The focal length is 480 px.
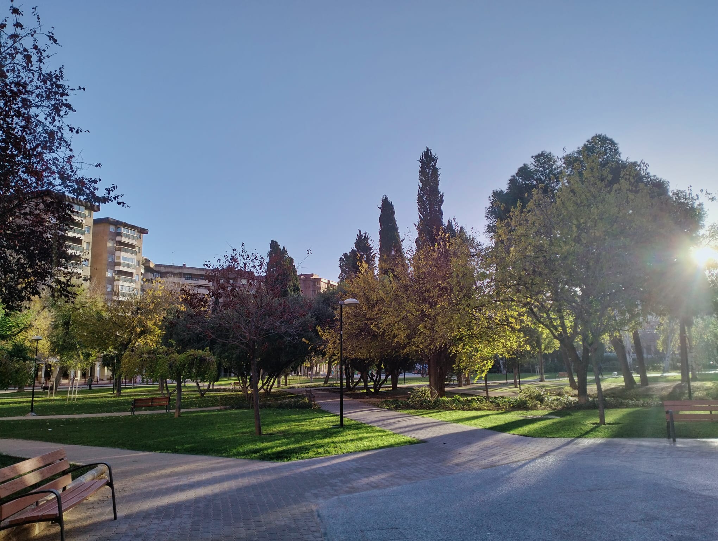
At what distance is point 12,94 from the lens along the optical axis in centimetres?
834

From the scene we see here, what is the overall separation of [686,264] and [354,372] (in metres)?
26.6

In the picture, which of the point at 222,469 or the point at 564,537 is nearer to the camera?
the point at 564,537

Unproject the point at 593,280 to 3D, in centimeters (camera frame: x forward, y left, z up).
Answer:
(1570, -773, -32)

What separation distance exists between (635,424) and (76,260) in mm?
15855

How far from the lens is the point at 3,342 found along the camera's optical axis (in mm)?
35188

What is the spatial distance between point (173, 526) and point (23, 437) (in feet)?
39.2

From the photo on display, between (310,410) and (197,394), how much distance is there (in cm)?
1958

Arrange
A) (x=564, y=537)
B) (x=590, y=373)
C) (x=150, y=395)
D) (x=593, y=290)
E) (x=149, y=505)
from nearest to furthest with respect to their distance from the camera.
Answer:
(x=564, y=537), (x=149, y=505), (x=593, y=290), (x=150, y=395), (x=590, y=373)

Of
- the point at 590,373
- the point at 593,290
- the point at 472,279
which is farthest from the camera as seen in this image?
the point at 590,373

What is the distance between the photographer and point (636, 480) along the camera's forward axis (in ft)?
24.2

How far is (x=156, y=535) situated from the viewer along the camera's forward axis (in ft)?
17.6

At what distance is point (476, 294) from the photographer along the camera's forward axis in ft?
71.5

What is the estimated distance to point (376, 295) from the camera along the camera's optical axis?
26891 millimetres

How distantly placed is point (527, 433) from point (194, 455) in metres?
8.75

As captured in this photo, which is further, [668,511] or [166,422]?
[166,422]

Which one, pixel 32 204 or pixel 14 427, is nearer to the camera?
pixel 32 204

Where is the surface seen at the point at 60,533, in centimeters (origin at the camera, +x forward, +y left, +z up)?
(504, 315, -277)

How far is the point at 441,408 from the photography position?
71.2ft

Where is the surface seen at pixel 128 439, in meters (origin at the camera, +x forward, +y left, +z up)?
(13.48, 6.51, -4.76)

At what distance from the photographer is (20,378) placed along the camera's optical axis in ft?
76.3

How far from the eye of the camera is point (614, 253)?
15820 millimetres

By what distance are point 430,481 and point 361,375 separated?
28.9 metres
